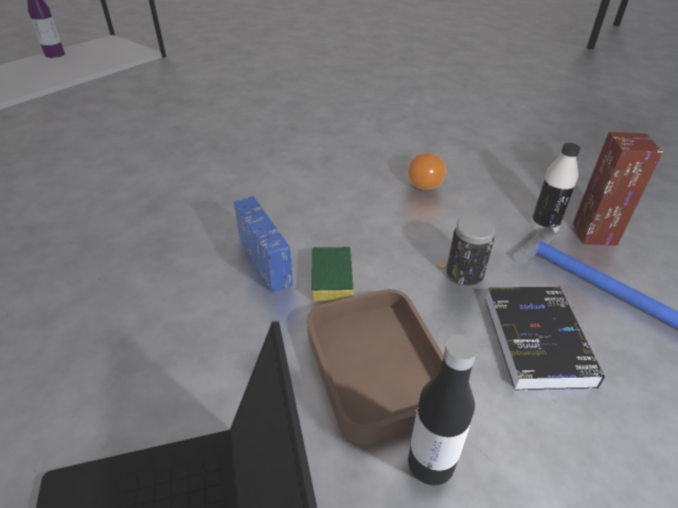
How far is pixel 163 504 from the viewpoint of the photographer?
1.891 ft

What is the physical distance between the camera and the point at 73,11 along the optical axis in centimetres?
206.8

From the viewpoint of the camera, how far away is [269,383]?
1.695 feet

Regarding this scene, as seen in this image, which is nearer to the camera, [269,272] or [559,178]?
[269,272]

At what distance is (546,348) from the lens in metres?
0.72

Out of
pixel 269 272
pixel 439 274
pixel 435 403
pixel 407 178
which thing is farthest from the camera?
pixel 407 178

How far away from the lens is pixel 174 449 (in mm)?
628

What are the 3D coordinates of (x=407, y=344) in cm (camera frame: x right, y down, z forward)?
(10.7, 14.0, 76.2)

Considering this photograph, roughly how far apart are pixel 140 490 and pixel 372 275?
0.48m

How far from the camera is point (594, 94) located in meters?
1.50

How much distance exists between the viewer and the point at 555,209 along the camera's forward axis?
3.071ft

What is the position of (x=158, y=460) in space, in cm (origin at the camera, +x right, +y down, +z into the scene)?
(-22.0, 25.3, 61.7)

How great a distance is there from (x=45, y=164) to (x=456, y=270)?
0.96 meters

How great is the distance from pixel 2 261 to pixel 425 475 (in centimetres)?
81.2

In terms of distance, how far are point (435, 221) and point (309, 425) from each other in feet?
1.68

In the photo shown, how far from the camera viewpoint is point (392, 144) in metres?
1.25

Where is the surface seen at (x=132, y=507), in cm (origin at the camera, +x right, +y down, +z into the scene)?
(-23.4, 28.9, 57.5)

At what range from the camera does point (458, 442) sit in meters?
0.54

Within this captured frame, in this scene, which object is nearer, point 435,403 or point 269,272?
point 435,403

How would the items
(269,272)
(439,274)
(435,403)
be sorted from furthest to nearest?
(439,274)
(269,272)
(435,403)

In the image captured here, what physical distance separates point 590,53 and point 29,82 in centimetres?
187.2

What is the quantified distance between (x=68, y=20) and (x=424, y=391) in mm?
2119

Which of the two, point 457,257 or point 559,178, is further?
point 559,178
